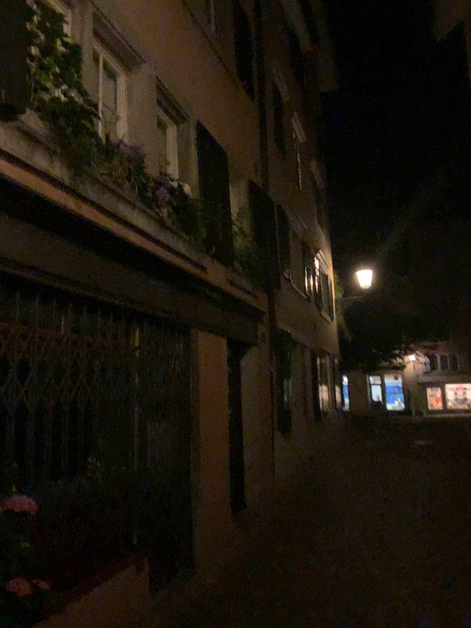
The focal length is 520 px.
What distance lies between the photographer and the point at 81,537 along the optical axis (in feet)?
10.5

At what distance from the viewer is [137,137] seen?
15.0 feet

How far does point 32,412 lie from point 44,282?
2.38 feet

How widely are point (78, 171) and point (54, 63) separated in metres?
0.65

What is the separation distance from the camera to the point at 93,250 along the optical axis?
11.3ft

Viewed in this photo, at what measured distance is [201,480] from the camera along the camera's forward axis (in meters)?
4.87

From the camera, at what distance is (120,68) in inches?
177

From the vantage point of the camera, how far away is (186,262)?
4.57 metres

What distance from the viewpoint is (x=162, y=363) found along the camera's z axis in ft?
14.7

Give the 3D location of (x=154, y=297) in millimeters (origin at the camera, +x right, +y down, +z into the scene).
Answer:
(-638, -83, 4172)

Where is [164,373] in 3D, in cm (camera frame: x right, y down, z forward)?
(-61, 57, 452)

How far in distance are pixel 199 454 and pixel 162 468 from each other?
0.65m

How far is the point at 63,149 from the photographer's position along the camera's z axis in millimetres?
3193

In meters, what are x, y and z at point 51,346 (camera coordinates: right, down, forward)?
(-1.07, 0.23, 3.07)

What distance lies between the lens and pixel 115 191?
3.76 meters
